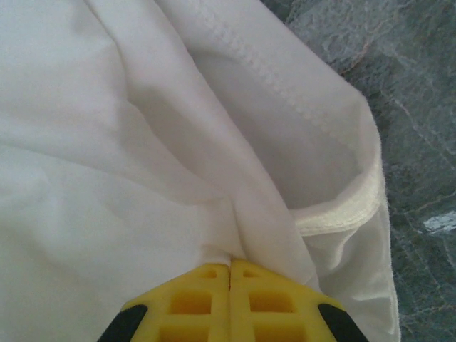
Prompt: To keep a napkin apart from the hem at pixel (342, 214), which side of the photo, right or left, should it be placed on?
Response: Left

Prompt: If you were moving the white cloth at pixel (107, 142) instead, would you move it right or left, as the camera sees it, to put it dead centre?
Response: Right

